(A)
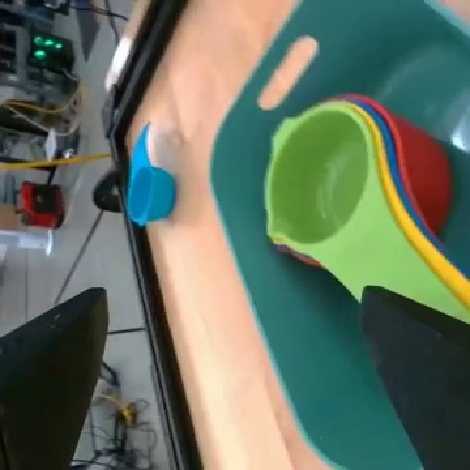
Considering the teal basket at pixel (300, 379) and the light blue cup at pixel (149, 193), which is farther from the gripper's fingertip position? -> the light blue cup
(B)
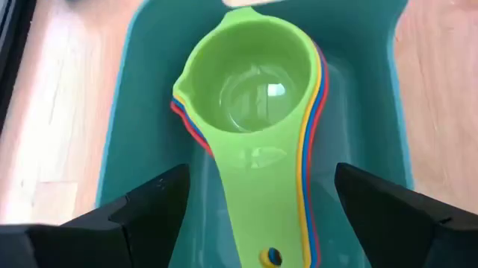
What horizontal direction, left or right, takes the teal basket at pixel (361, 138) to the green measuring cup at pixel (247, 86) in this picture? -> left
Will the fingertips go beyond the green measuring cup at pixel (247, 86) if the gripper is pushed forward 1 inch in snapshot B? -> no
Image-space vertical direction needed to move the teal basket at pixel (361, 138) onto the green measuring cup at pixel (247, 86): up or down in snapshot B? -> up
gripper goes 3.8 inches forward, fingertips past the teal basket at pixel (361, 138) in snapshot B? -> yes
